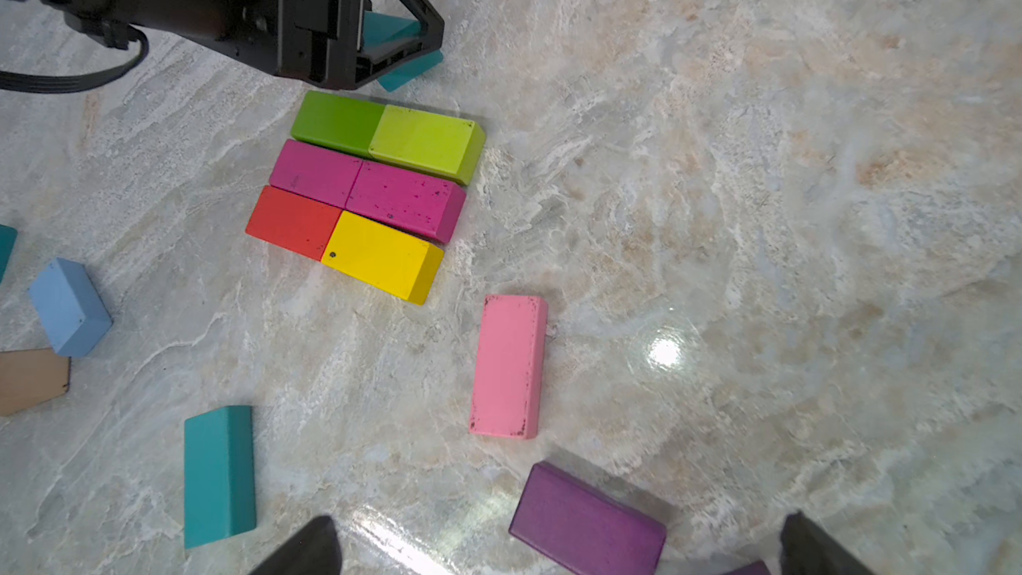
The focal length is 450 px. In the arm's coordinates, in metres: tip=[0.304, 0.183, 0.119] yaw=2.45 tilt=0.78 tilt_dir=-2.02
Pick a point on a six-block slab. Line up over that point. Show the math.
Six-block slab: pixel (369, 195)
Spot straight below the gripper: (625, 480)
Gap right in the image ≈ -0.135 m
Gap up in the image ≈ 0.133 m
Image right, in the arm's axes = (cos(yaw), sin(yaw)) = (cos(2.45), sin(2.45)) = (-0.770, 0.638)
Image up, in the arm's axes = (-sin(yaw), cos(yaw)) = (-0.638, -0.770)
Move = gap right × image right + gap up × image up = -0.135 × (-0.770, 0.638) + 0.133 × (-0.638, -0.770) = (0.019, -0.189) m
Goal = tip + move = (0.304, 0.183) + (0.019, -0.189) = (0.323, -0.006) m
Distance to move = √(0.019² + (-0.189)²) = 0.190 m
Lined up to begin with (within 0.02 m)? 0.190 ≥ 0.02, so no
